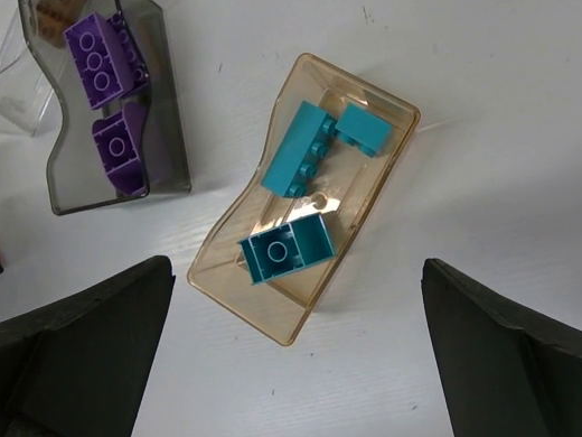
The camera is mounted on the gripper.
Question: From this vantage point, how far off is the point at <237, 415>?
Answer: About 349 mm from the camera.

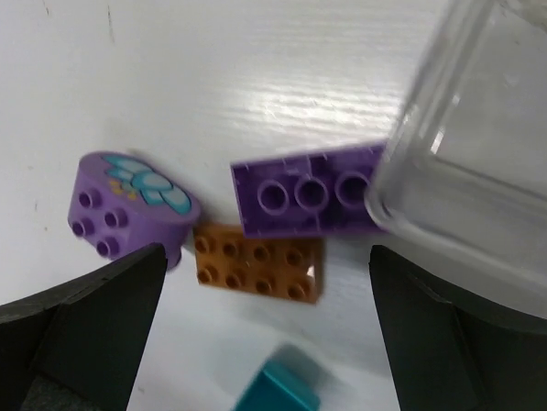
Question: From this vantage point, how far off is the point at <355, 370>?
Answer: About 168 mm from the camera.

